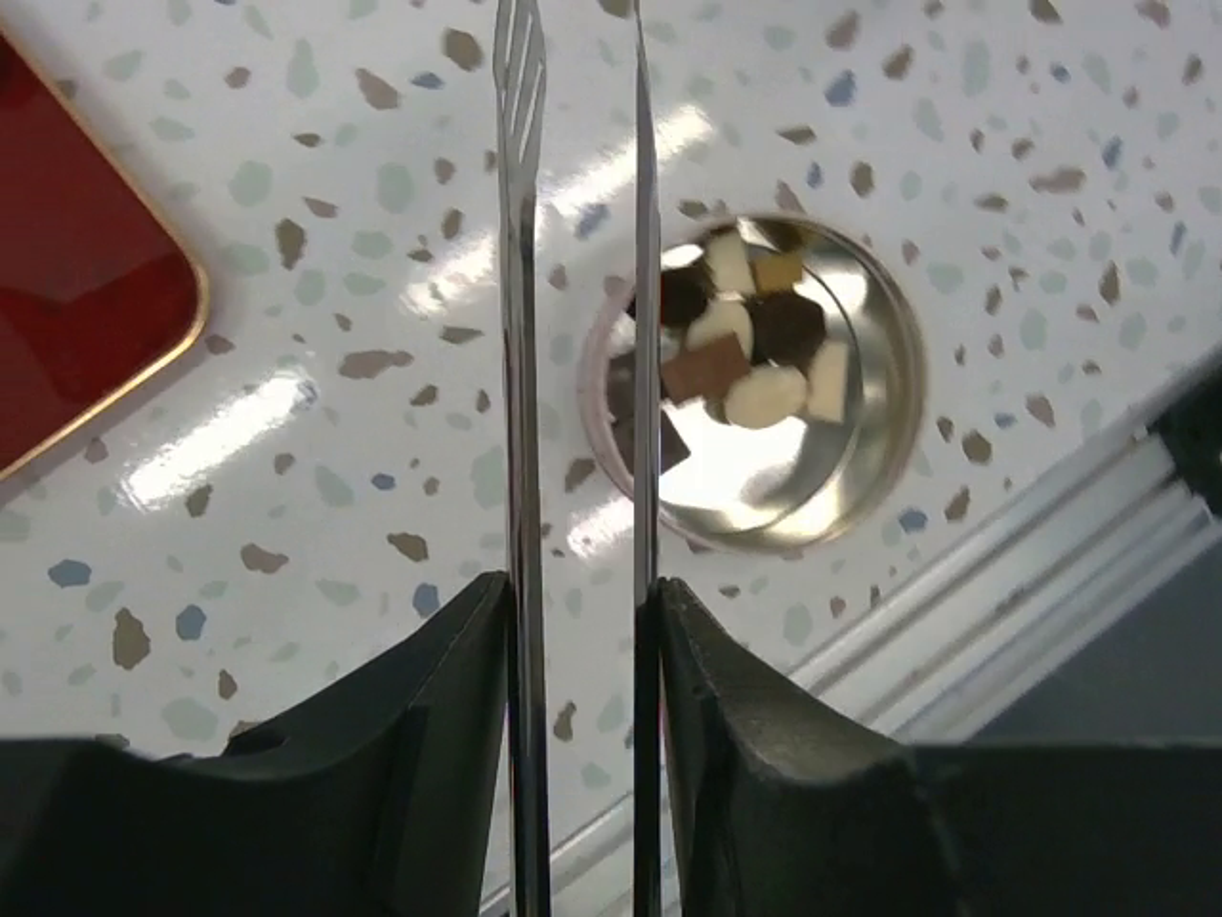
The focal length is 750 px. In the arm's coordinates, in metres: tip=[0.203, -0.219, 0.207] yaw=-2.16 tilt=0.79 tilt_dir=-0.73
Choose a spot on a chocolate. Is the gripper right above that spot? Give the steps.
Chocolate: at (707, 371)
Going straight down, the gripper lands at: (537, 491)
Gap right in the picture ≈ 0.069 m
Gap up in the picture ≈ 0.053 m
Picture right, in the arm's axes = (cos(yaw), sin(yaw)) = (cos(-2.16), sin(-2.16)) = (-0.556, -0.831)
Picture up, in the arm's axes = (-sin(yaw), cos(yaw)) = (0.831, -0.556)
Move = gap right * picture right + gap up * picture up = 0.069 * (-0.556, -0.831) + 0.053 * (0.831, -0.556) = (0.006, -0.087) m
Goal = tip + move = (0.203, -0.219) + (0.006, -0.087) = (0.209, -0.306) m
Length of the move = sqrt(0.006^2 + (-0.087)^2) = 0.087 m
Lined up (within 0.02 m)? 0.087 >= 0.02, so no
